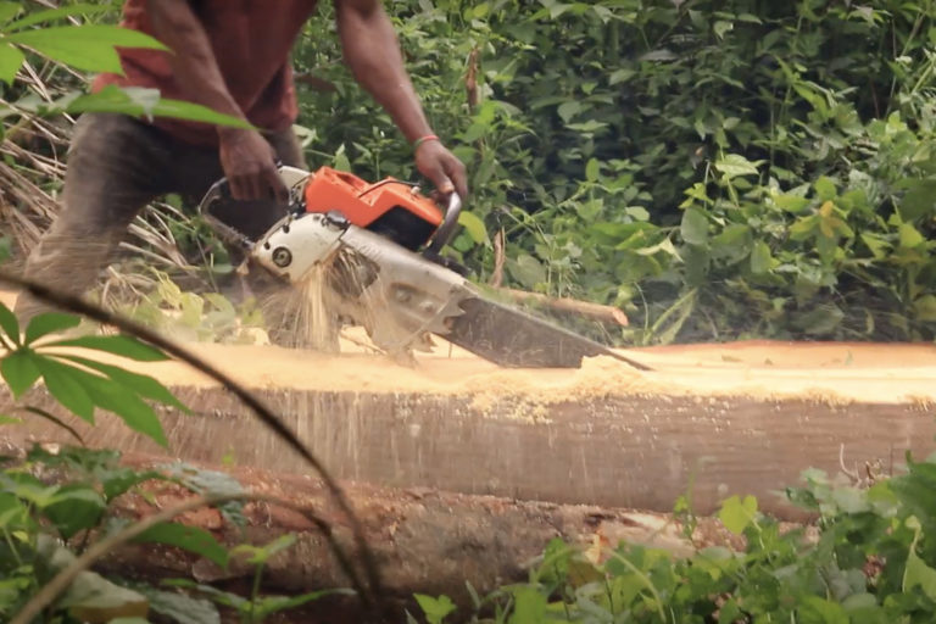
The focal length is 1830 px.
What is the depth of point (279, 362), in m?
3.299
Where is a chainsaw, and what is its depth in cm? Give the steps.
Location: (389, 267)
Edge pixels: (217, 183), (641, 366)
Size in pixels = √((641 - 217)² + (366 - 183)²) = 462 px
Real size ≈ 87.5 cm
Distance = focal length × real size / size in pixels = 1830 × 87.5 / 462 = 346.6 cm
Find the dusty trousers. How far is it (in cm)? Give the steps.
Location: (118, 196)
Edge pixels: (16, 306), (291, 131)
Size in pixels = √((291 - 16)² + (306 - 131)²) = 326 px
Real size ≈ 57.4 cm
Distance = focal length × real size / size in pixels = 1830 × 57.4 / 326 = 322.2 cm
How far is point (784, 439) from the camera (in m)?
3.269
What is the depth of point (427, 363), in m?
3.418
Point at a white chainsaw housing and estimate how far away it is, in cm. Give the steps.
Location: (385, 287)
Edge pixels: (271, 230), (456, 316)
Size in pixels = √((456 - 271)² + (316 - 230)²) = 204 px
Real size ≈ 38.6 cm
Distance = focal length × real size / size in pixels = 1830 × 38.6 / 204 = 346.3 cm
